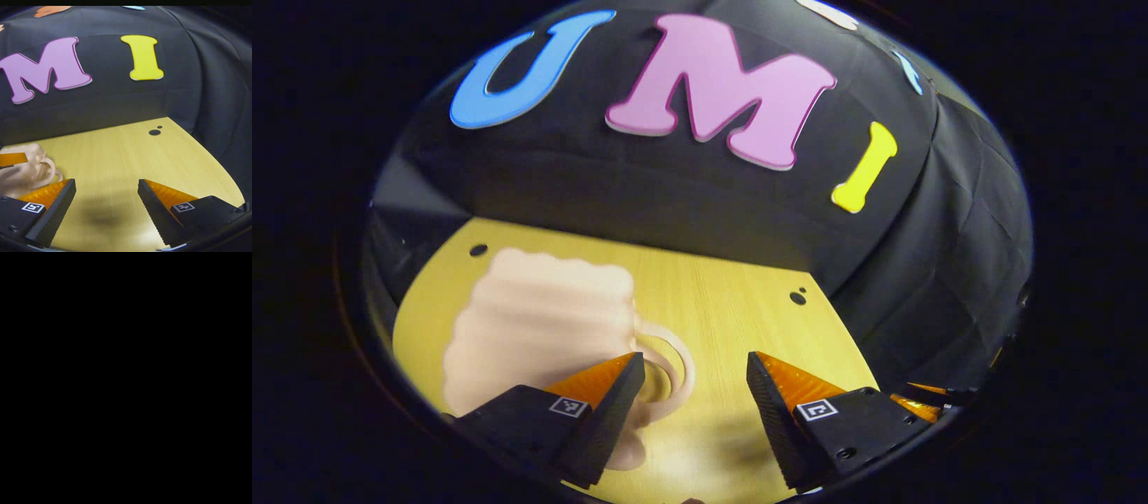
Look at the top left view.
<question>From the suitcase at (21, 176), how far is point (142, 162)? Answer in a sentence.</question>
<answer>Between the suitcase at (21, 176) and point (142, 162), the distance is 382 millimeters.</answer>
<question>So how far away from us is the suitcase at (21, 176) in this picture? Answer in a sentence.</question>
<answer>The z-distance from the camera to the suitcase at (21, 176) is 210 millimeters.</answer>
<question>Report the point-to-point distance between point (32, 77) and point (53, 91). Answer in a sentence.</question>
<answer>Going straight from point (32, 77) to point (53, 91) covers 127 millimeters.</answer>
